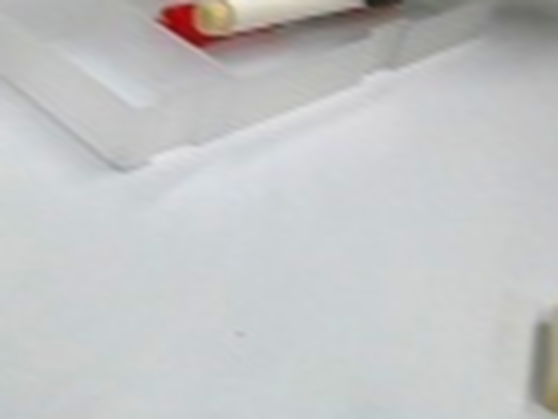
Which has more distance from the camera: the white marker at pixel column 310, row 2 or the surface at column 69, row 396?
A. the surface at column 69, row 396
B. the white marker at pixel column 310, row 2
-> B. the white marker at pixel column 310, row 2
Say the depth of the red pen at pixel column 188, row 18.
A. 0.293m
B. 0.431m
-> A. 0.293m
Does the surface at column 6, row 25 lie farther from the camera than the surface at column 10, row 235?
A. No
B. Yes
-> B. Yes
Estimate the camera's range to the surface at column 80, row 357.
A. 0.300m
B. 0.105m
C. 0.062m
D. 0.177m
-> D. 0.177m
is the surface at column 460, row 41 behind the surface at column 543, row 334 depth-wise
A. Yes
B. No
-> A. Yes
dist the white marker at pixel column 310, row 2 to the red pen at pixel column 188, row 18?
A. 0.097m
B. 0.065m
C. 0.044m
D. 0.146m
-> C. 0.044m
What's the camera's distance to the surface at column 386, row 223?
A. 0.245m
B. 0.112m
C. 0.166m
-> A. 0.245m
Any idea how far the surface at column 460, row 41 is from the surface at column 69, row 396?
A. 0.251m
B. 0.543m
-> A. 0.251m
